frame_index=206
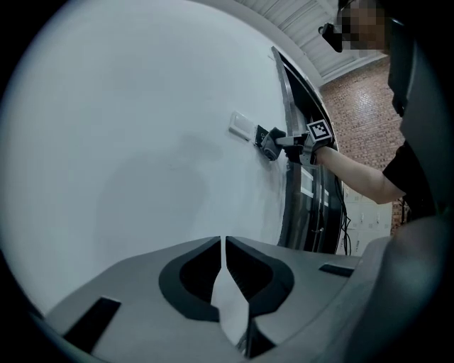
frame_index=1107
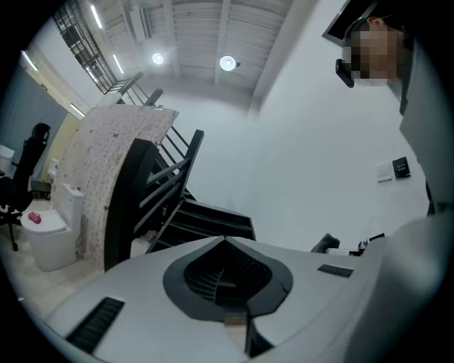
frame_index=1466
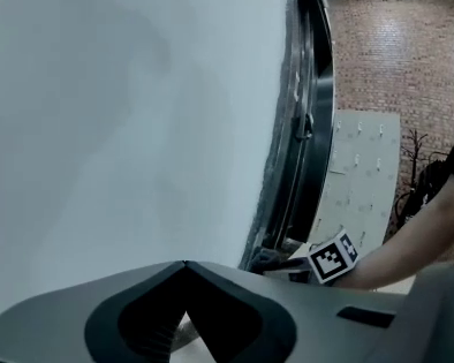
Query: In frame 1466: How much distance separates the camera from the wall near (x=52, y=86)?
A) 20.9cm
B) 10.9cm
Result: B
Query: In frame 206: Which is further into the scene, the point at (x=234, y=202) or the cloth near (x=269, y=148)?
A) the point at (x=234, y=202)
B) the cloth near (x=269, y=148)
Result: B
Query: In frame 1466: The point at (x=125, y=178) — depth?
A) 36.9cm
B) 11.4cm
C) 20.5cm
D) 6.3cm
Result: C
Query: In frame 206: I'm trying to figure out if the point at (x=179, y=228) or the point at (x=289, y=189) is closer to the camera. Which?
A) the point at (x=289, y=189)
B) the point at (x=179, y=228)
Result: B
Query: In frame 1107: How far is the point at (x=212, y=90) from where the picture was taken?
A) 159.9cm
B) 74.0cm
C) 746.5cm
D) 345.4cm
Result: D
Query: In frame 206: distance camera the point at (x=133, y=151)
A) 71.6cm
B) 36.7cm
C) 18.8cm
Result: C
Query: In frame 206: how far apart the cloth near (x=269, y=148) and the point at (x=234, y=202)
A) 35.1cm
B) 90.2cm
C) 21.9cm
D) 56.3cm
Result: C
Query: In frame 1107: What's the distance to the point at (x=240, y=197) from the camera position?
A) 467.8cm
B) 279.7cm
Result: B
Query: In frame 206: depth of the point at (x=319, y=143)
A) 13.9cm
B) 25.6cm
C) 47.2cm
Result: B
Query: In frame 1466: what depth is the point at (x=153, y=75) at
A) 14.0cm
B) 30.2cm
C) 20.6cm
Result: C
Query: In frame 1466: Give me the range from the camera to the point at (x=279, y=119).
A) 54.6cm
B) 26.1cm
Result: A
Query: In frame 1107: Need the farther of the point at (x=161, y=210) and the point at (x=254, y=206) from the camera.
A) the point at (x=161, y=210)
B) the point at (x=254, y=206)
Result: B
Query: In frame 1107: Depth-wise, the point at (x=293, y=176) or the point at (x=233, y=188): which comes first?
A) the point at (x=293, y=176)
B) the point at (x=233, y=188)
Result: A
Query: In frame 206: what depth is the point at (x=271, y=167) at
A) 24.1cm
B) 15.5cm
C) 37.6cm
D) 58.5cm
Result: C
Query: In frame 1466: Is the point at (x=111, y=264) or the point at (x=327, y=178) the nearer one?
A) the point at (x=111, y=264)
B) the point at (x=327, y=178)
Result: A
